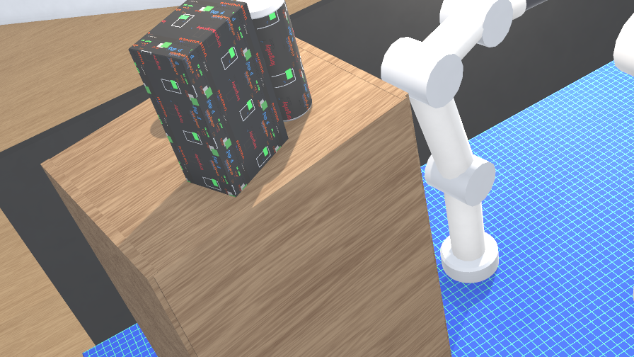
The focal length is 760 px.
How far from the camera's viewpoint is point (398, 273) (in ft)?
3.039

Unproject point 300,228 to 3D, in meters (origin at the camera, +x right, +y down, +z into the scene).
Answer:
(-0.017, 0.051, 0.777)

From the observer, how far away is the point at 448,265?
120.6 cm

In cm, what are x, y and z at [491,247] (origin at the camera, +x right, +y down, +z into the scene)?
(27.8, 11.0, 120.9)

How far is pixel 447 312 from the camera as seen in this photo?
1.180 metres

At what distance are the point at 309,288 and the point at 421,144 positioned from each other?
37.27 inches

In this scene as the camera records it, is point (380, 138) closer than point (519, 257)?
Yes

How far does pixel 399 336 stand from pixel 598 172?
55.3cm

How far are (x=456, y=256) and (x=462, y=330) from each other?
12.1 cm

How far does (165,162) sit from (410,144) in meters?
0.264

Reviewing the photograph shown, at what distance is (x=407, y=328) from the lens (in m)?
0.997

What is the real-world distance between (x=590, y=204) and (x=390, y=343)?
496 millimetres

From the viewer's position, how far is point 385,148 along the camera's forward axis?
31.82 inches

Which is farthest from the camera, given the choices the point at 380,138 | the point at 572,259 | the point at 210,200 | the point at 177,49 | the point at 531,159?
the point at 531,159

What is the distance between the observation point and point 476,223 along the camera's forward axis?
1.148 meters

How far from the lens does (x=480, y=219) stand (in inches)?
45.33

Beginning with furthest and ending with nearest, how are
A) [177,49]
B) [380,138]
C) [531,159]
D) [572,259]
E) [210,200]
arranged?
[531,159] > [572,259] > [380,138] > [210,200] > [177,49]

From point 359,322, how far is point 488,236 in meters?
0.390

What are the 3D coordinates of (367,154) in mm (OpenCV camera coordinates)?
(53, -26, 794)

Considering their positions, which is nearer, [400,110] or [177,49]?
[177,49]

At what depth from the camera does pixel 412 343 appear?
1.023 m

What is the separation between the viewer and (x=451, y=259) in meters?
1.209

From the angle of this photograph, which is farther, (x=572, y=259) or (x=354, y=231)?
(x=572, y=259)
